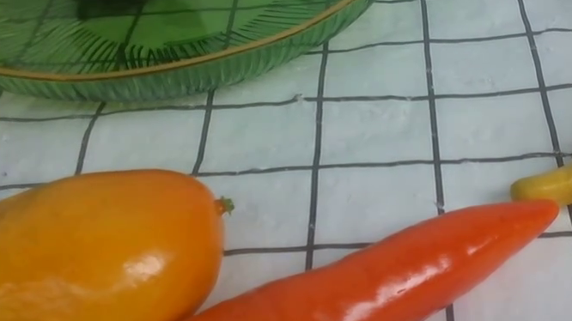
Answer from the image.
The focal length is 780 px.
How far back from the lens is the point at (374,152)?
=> 0.317 meters
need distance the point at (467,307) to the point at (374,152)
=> 0.083 meters
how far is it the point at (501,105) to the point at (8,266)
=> 0.199 meters
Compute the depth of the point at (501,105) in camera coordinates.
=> 0.324 meters
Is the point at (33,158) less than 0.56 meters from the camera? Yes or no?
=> yes
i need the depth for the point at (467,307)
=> 0.257 meters
